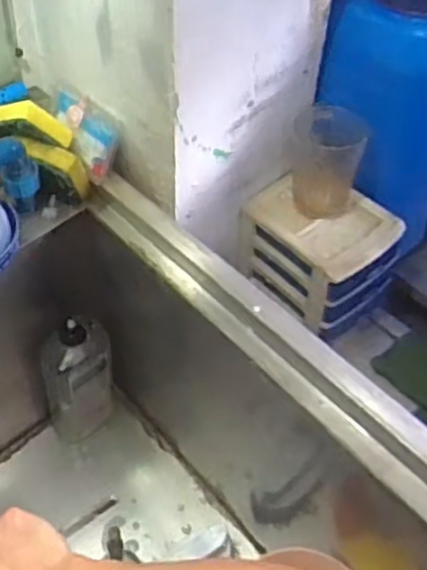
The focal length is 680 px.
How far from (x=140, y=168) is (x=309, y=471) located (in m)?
0.548

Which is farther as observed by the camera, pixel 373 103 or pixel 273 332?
pixel 373 103

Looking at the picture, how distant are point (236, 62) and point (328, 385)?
34.2 centimetres

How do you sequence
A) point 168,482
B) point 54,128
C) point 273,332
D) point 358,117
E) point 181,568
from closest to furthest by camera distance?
point 181,568 → point 273,332 → point 54,128 → point 358,117 → point 168,482

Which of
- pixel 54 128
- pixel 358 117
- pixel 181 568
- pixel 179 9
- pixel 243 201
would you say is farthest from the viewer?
pixel 243 201

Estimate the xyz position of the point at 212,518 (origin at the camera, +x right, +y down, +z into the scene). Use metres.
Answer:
(-0.009, 0.310, 1.025)

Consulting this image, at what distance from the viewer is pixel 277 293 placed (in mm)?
1003

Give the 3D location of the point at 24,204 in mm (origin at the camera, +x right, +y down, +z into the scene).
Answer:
(-231, -98, 804)

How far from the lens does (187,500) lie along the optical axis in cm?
105.1

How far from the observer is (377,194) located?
37.87 inches

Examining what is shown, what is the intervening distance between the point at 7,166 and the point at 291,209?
387 mm

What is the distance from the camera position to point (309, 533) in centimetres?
105.1

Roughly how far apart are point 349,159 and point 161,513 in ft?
1.840

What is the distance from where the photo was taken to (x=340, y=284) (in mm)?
882

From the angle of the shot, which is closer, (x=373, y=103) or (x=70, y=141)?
(x=70, y=141)

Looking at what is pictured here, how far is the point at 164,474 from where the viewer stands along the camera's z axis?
107.8 centimetres

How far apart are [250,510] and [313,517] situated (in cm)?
9.4

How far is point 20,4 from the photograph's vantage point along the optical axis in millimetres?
784

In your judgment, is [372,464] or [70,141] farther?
[70,141]

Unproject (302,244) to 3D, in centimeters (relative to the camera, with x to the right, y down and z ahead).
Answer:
(11.1, -5.6, 89.8)

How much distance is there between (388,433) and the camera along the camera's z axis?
2.126 ft

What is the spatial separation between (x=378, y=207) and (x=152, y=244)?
0.333 m

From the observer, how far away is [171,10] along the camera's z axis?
597 millimetres
